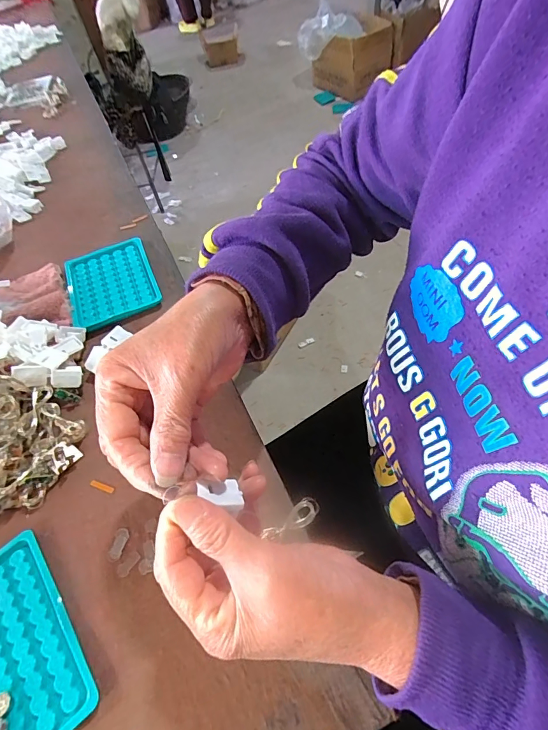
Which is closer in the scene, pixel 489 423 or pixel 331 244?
pixel 489 423

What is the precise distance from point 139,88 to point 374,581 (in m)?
1.814

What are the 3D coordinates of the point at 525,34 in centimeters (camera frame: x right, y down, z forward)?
(10.9, -14.3, 17.0)

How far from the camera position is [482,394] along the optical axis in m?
0.214

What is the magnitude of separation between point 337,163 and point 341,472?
41.7 centimetres

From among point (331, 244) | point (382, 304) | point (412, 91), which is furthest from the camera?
point (382, 304)

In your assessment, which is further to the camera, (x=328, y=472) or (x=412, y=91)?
(x=328, y=472)

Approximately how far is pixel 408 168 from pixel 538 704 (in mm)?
294

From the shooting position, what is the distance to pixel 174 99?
82.16 inches

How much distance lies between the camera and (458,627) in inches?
7.44

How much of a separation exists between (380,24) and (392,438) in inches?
103.13

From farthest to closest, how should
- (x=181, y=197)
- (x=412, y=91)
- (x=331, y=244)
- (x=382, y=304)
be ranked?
(x=181, y=197) → (x=382, y=304) → (x=331, y=244) → (x=412, y=91)

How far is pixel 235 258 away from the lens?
9.85 inches

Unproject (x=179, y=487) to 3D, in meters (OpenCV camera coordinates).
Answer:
(-0.046, 0.060, 0.193)

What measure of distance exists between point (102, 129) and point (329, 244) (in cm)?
66.3

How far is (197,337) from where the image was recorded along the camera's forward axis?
0.209 m

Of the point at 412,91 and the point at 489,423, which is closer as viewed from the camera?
the point at 489,423

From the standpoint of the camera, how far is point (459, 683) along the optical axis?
0.579 ft

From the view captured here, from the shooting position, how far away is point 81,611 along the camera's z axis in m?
0.266

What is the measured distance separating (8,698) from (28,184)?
664mm

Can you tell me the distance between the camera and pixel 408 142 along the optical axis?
252 mm

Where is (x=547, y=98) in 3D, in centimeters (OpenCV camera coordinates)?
(11.6, -11.3, 16.7)

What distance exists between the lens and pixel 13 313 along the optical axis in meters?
0.416
